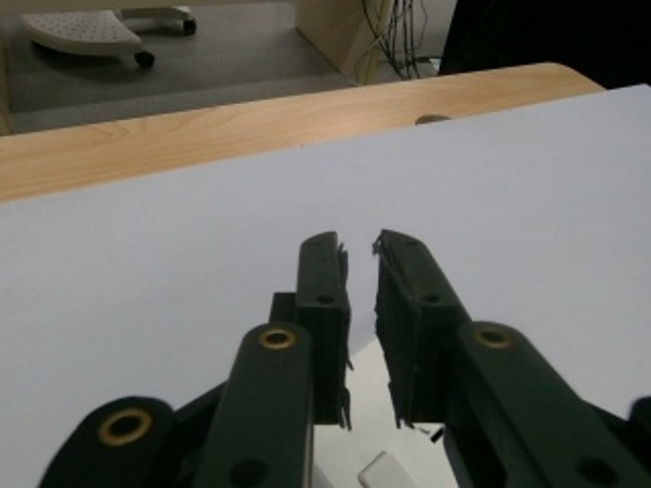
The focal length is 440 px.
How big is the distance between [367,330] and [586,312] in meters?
0.125

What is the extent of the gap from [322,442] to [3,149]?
0.293 m

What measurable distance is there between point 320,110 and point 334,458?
0.300 m

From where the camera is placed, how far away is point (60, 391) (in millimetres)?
174

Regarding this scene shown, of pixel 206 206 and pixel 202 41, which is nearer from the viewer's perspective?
pixel 206 206

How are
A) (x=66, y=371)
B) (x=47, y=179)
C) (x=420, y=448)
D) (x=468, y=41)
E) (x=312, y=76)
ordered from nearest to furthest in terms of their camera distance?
1. (x=420, y=448)
2. (x=66, y=371)
3. (x=47, y=179)
4. (x=468, y=41)
5. (x=312, y=76)

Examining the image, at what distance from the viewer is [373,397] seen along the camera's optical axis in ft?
0.541

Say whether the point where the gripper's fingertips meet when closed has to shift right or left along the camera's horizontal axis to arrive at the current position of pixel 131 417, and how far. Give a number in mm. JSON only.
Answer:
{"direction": "left", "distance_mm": 33}

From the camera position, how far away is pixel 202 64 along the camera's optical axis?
1664 millimetres

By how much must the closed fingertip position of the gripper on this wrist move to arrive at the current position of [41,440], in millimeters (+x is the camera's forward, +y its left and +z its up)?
(47, 113, -66)

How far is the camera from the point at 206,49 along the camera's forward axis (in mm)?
1746

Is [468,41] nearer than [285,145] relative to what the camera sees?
No

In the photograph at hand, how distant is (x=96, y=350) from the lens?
187mm

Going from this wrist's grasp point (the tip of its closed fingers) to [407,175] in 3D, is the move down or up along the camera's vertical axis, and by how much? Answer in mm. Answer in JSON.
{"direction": "up", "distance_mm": 54}

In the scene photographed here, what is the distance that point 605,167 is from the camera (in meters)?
0.344

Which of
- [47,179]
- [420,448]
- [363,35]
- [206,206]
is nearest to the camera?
[420,448]

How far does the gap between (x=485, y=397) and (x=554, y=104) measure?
0.415 metres

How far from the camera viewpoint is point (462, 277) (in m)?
0.246

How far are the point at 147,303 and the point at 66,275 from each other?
0.044 m

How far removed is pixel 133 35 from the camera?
1500 mm

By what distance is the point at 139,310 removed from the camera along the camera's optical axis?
204mm

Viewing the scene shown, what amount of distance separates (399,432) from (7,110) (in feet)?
5.148

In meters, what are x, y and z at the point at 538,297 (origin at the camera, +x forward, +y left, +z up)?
(0.244, -0.116, -0.030)

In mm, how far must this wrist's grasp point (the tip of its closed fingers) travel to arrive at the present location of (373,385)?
72

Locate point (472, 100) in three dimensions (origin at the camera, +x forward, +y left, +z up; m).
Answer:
(0.432, -0.143, 0.140)

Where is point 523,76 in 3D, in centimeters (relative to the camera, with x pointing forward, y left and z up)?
(48.5, -21.6, 18.3)

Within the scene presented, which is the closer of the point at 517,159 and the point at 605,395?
the point at 605,395
